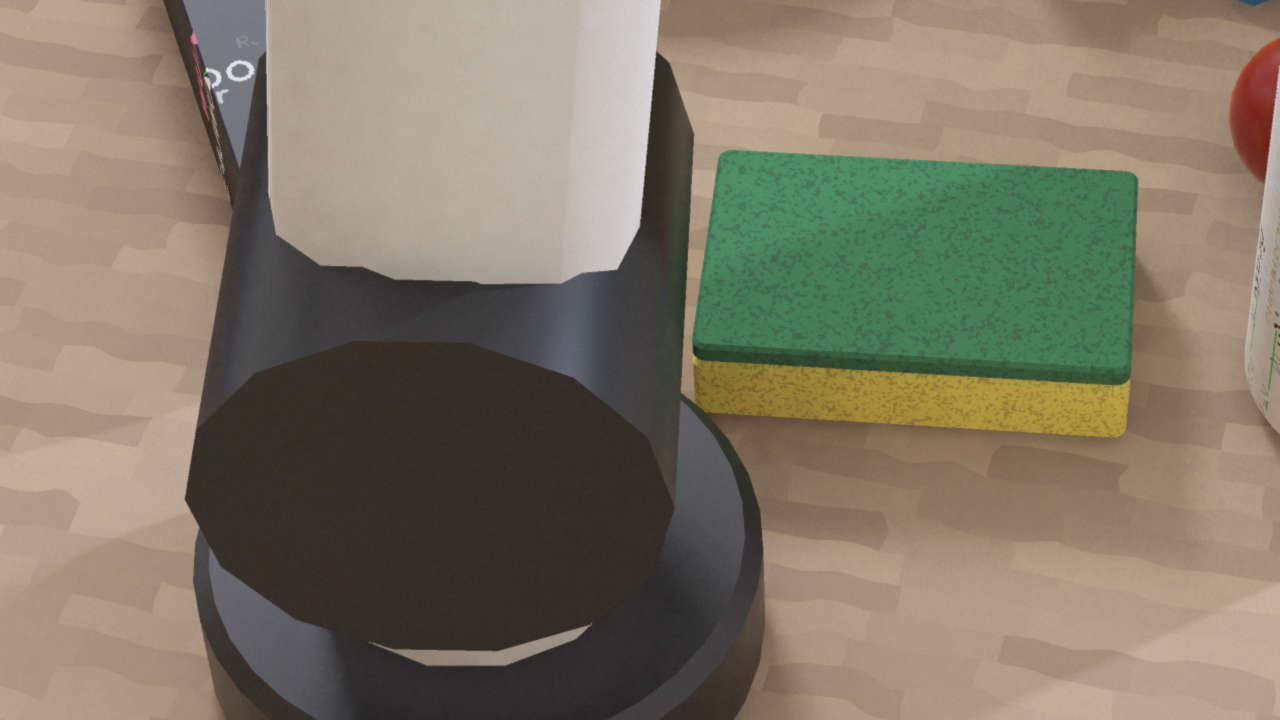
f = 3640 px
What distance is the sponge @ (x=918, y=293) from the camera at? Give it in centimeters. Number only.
86.6
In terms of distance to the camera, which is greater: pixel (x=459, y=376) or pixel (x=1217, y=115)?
pixel (x=1217, y=115)
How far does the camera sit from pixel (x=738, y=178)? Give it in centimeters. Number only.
89.4
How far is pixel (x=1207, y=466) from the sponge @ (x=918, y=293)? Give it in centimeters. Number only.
7.9
